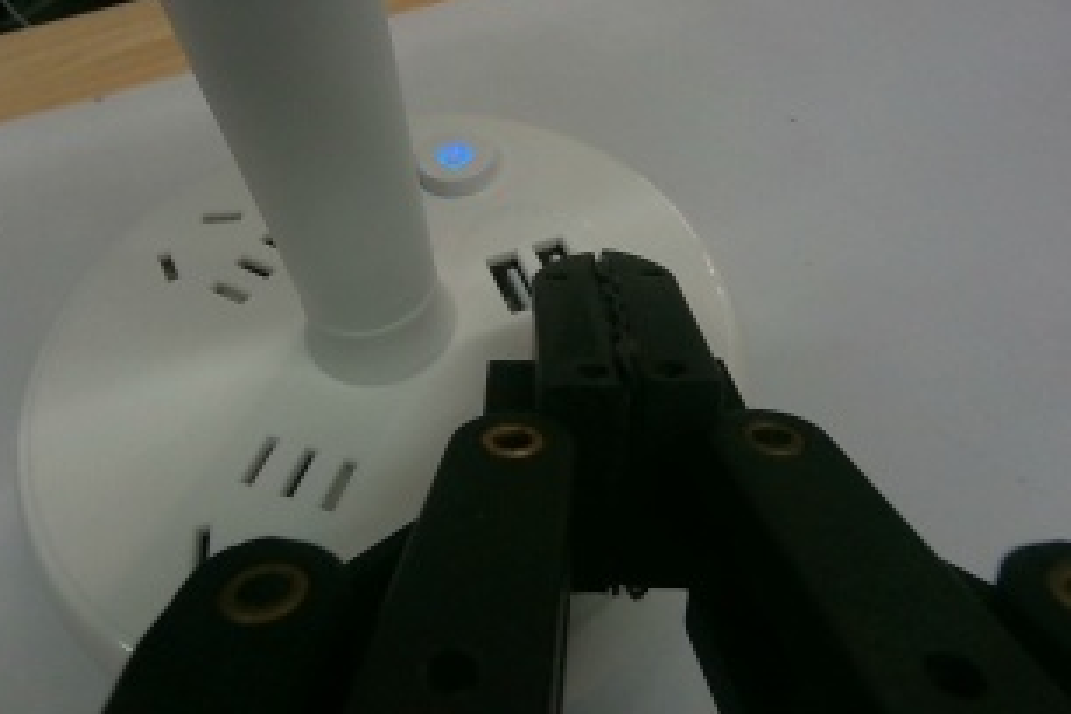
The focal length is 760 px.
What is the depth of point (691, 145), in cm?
19.6
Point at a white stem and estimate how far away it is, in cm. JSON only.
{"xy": [288, 85], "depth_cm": 7.9}
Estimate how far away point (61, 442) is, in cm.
11.4
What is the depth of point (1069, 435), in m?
0.139
